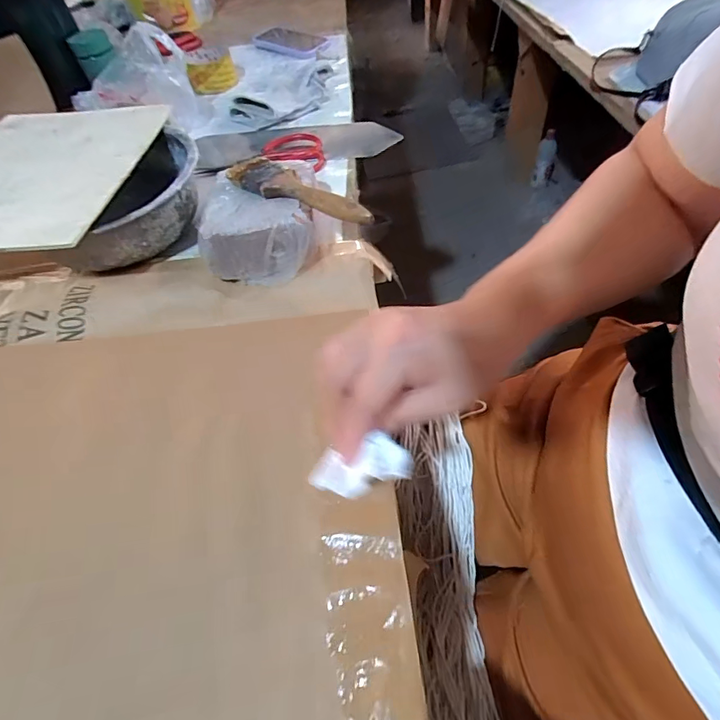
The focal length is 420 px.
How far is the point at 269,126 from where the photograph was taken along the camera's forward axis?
0.66 meters

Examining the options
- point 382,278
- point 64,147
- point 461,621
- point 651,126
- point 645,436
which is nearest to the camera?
point 645,436

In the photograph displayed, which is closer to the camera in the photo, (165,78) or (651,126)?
(651,126)

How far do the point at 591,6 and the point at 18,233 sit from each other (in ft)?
5.61

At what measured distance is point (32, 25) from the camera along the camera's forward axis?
0.71m

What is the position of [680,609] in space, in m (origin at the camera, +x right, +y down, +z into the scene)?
(0.168, 0.131, 0.218)

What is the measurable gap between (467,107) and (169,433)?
215.6 cm

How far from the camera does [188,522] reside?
1.027ft

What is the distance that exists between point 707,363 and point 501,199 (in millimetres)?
1603

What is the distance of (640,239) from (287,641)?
1.125ft

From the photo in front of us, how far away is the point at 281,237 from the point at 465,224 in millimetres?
1338

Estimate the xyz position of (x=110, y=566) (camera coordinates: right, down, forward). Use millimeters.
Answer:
(-182, 150, 304)

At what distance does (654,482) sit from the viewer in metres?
0.24

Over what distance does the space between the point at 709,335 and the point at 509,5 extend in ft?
5.06

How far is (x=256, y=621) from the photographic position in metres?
0.27

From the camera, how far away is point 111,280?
18.10 inches

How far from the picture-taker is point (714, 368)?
179 mm

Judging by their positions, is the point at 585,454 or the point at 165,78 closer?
the point at 585,454

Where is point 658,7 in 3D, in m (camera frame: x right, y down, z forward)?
(0.955, -1.128, 1.334)

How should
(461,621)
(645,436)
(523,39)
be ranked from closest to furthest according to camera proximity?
(645,436), (461,621), (523,39)

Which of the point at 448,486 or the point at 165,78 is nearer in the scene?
the point at 448,486

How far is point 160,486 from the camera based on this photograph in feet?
1.07

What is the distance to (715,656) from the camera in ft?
0.69
